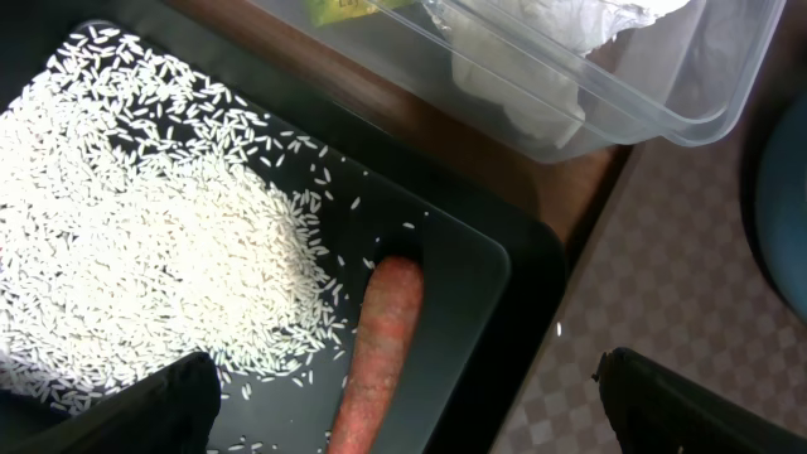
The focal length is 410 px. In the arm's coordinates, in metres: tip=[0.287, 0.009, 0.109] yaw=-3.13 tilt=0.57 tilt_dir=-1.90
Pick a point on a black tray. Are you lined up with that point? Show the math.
Black tray: pixel (481, 245)
Going straight down, the gripper lands at: (360, 316)
Gap right in the image ≈ 0.066 m
Gap up in the image ≈ 0.034 m
Image right, in the arm's axes = (cos(yaw), sin(yaw)) = (cos(-3.13), sin(-3.13)) = (-1.000, -0.012)
Image up, in the arm's axes = (-sin(yaw), cos(yaw)) = (0.012, -1.000)
Move = gap right × image right + gap up × image up = 0.066 × (-1.000, -0.012) + 0.034 × (0.012, -1.000) = (-0.066, -0.035) m
Target = tip + move = (0.287, 0.009) + (-0.066, -0.035) = (0.221, -0.026) m
Length of the move = √((-0.066)² + (-0.035)²) = 0.075 m
Lined up (within 0.02 m)? 0.075 ≥ 0.02, so no
